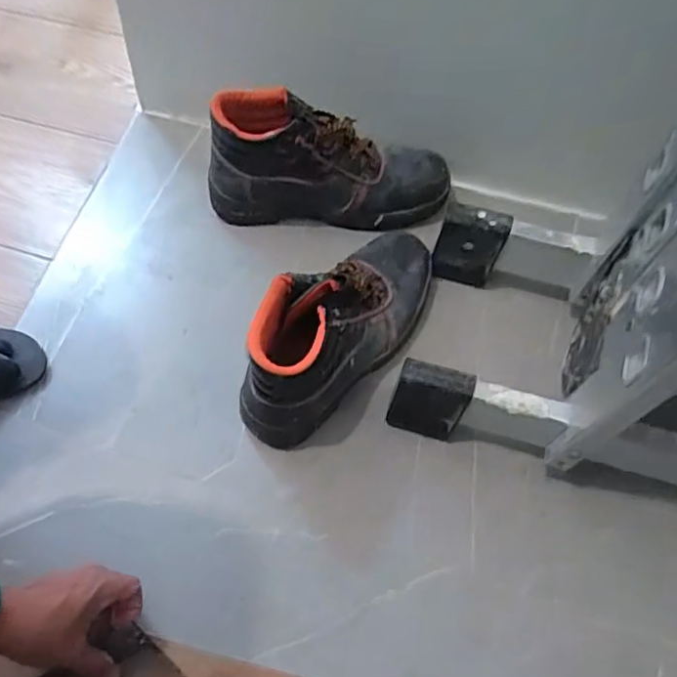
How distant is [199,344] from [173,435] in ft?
0.38

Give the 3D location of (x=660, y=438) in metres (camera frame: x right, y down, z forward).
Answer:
(0.300, 0.099, 0.612)

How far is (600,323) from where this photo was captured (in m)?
0.62

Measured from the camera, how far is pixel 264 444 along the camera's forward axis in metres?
0.64

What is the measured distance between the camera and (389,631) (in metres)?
0.56

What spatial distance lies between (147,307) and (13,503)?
269mm

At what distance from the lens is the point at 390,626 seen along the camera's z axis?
0.56 m

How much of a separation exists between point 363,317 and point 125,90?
0.52m

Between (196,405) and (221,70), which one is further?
(221,70)

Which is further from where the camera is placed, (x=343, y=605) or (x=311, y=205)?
(x=311, y=205)

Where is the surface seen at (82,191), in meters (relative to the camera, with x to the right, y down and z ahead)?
(-0.335, -0.188, 0.777)

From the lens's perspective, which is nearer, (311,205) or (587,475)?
(587,475)

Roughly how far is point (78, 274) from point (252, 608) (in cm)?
44.0

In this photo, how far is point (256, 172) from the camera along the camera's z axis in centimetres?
71.1

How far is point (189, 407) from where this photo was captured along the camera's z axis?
0.65 meters

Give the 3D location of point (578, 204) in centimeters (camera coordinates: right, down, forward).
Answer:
(29.2, -16.0, 83.1)

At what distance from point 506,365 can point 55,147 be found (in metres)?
0.65

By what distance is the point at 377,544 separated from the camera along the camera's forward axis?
23.39 inches

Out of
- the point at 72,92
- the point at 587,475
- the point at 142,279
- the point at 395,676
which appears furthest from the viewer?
the point at 72,92

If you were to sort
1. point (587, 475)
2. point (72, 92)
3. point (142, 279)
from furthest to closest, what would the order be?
point (72, 92)
point (142, 279)
point (587, 475)

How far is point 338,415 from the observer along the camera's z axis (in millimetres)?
666

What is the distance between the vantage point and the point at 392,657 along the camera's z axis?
0.55m

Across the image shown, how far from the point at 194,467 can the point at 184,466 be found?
1.2 cm
